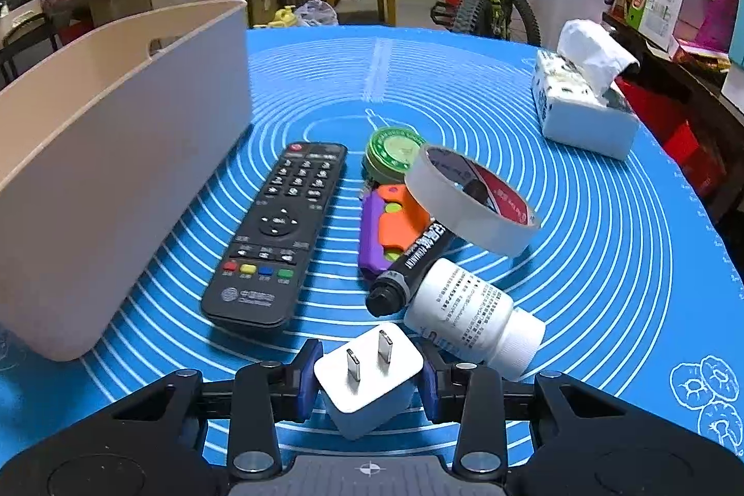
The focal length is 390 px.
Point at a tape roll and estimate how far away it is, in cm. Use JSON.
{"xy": [469, 204], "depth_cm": 18.6}
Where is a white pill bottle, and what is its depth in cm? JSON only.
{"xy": [475, 317], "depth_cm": 15.8}
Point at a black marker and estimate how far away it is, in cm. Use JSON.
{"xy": [413, 268], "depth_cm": 16.7}
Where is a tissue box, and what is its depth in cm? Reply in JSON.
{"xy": [583, 105], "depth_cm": 27.8}
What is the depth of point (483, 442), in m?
0.06
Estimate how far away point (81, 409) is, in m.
0.16
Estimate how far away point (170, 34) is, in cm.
28.1
